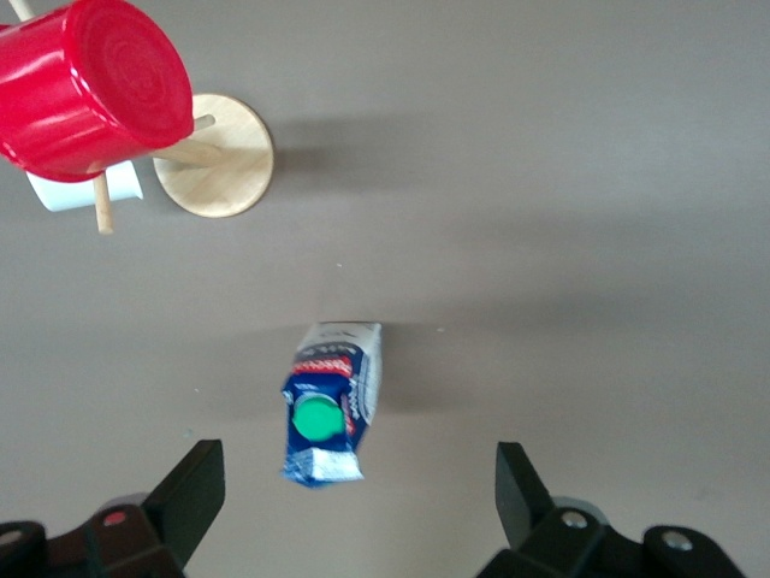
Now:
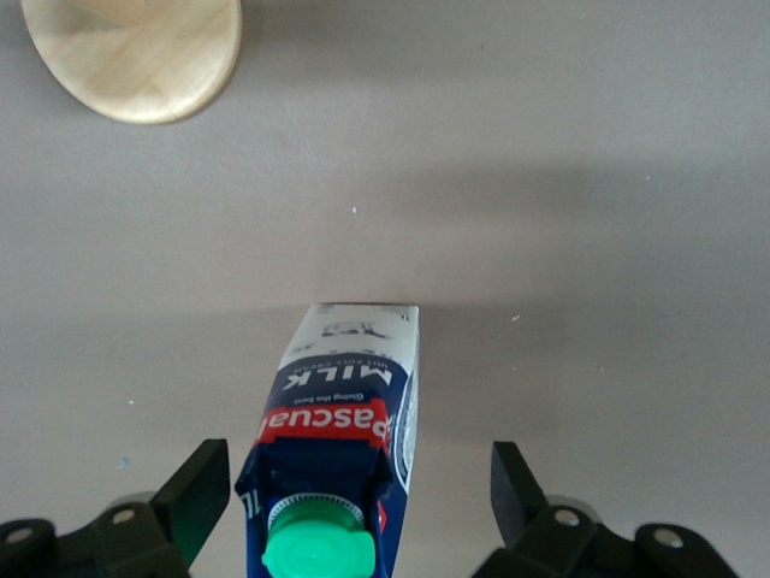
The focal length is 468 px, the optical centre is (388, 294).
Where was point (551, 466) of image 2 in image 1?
[472, 429]
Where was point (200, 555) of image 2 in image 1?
[236, 501]
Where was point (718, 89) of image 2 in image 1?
[547, 194]
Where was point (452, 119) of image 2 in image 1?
[396, 212]
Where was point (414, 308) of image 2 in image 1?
[377, 324]
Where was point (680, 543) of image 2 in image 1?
on the gripper
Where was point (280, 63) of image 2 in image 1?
[296, 182]
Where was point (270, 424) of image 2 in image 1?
[295, 369]
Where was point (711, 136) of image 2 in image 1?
[547, 219]
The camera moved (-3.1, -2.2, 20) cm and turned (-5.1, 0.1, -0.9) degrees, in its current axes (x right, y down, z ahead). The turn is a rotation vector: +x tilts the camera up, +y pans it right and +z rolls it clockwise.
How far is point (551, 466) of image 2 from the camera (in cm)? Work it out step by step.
In image 1: (472, 429)
Lens distortion: small
With the camera's turn undone = (472, 429) rotated by (5.1, -0.1, 0.9) degrees = (468, 386)
Parallax in x = 468 − 551 = -83 px
Pixels from centre = 468 − 388 = 80 px
Depth = (focal length × move right − pixels from centre × move ahead) ÷ parallax = (468 × (-3.1) − 80 × 20) ÷ (-83) = (-1450.8 − 1600) ÷ (-83) = -3050.8 ÷ (-83) = 36.8 cm
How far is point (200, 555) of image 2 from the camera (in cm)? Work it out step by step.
In image 1: (236, 501)
Lens distortion: small
With the camera's turn undone = (236, 501) rotated by (5.1, -0.1, 0.9) degrees = (237, 451)
Parallax in y = 451 − 555 = -104 px
Pixels from centre = 451 − 294 = 157 px
Depth = (focal length × move down − pixels from centre × move ahead) ÷ parallax = (468 × (-2.2) − 157 × 20) ÷ (-104) = (-1029.6 − 3140) ÷ (-104) = -4169.6 ÷ (-104) = 40.1 cm
